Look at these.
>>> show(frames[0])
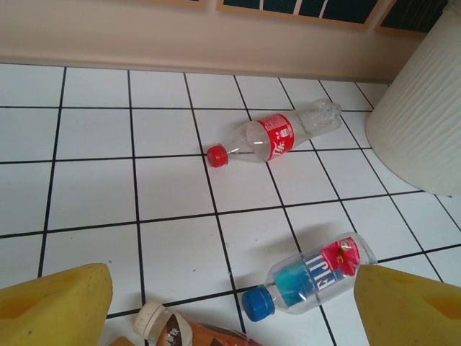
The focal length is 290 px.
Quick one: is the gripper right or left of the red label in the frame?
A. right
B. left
B
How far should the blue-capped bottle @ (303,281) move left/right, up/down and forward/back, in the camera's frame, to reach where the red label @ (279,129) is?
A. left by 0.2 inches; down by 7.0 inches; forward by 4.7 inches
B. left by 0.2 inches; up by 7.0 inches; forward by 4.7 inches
B
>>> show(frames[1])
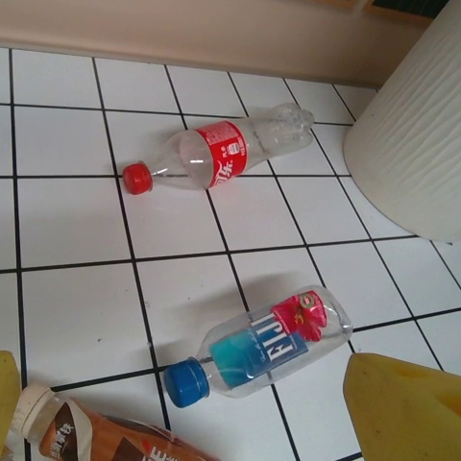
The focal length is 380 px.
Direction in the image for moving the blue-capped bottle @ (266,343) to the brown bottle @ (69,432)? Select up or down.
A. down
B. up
A
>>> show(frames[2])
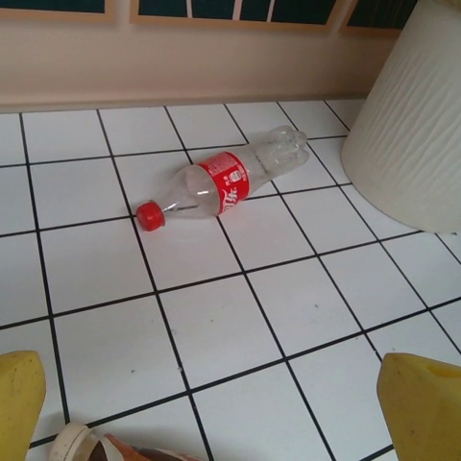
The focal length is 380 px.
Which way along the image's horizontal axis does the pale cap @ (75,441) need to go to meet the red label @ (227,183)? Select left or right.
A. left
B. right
B
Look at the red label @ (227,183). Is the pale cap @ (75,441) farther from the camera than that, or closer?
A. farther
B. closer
B
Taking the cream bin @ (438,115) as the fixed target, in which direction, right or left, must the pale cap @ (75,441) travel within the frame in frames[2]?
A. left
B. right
B
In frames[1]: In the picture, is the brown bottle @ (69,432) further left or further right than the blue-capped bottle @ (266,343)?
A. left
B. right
A
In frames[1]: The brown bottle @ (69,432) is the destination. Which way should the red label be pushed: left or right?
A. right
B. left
B
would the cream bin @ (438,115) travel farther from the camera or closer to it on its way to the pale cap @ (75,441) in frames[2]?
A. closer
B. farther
A
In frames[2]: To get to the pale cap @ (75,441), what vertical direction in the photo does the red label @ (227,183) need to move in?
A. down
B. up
A
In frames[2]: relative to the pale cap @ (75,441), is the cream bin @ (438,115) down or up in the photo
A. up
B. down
A
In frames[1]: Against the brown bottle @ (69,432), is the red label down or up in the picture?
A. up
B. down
A
